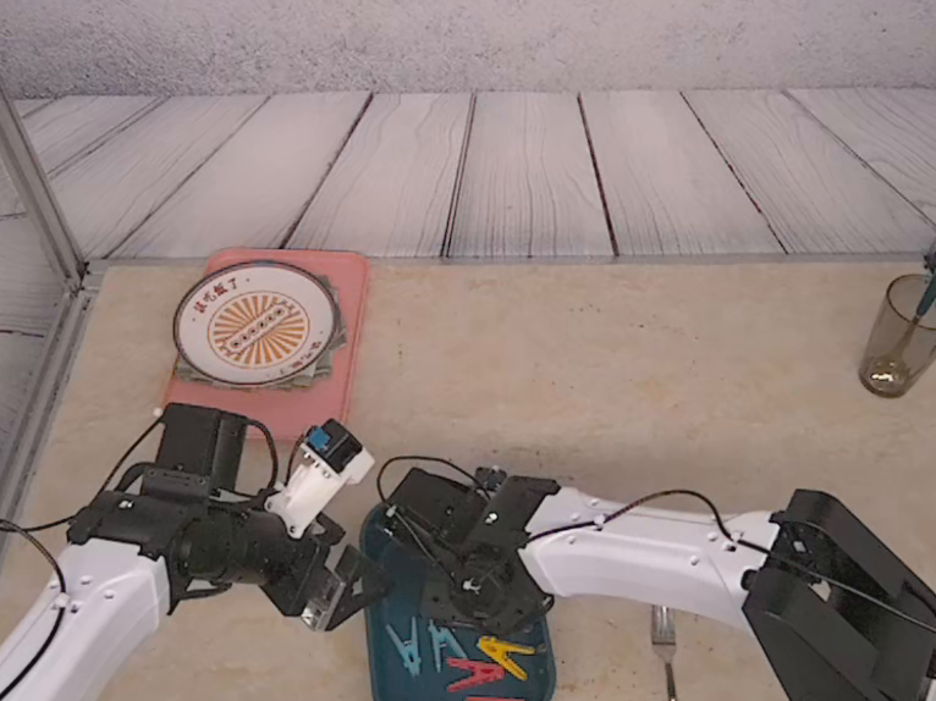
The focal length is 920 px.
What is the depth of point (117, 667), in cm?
54.2
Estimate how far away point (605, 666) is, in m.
0.89
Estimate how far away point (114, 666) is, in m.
0.54
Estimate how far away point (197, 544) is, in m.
0.61
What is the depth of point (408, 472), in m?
0.75
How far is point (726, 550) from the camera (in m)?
0.55
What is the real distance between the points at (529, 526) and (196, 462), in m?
0.24
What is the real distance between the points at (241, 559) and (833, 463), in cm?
67.4
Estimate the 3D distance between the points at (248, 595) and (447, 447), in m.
0.36
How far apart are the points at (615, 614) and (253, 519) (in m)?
0.40
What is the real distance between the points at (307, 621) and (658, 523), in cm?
30.3
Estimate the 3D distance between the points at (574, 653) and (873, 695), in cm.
44.0
